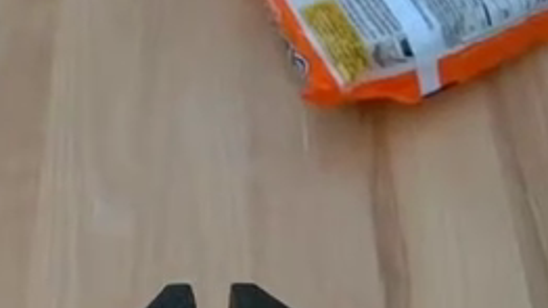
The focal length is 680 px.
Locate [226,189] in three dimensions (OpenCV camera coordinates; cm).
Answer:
(-2.0, 1.4, 27.4)

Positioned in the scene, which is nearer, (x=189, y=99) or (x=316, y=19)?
(x=316, y=19)

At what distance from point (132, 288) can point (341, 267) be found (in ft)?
0.261

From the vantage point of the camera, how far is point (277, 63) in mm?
303

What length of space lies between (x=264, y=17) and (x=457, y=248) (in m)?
0.134

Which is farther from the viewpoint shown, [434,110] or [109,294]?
[434,110]

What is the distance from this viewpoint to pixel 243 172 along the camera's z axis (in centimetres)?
27.7

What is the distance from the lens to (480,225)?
0.255 metres

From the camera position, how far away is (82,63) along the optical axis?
31.8cm

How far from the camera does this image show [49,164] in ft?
0.956

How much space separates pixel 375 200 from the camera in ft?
0.868

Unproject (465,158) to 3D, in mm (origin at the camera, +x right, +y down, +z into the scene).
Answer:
(69, 2, 269)

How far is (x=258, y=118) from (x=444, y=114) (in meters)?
0.072

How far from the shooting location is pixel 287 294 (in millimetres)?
249

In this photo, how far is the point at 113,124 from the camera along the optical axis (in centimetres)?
29.8

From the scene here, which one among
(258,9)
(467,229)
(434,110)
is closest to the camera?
(467,229)

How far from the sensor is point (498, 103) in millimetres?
279

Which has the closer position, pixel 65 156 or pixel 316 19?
pixel 316 19

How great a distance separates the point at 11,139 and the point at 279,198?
0.129 meters

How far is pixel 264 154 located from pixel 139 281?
0.072 meters

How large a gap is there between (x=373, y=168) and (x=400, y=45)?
0.047 m

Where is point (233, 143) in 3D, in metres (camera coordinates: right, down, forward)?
(-0.018, -0.004, 0.285)

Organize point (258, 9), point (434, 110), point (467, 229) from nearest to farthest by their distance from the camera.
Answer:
1. point (467, 229)
2. point (434, 110)
3. point (258, 9)
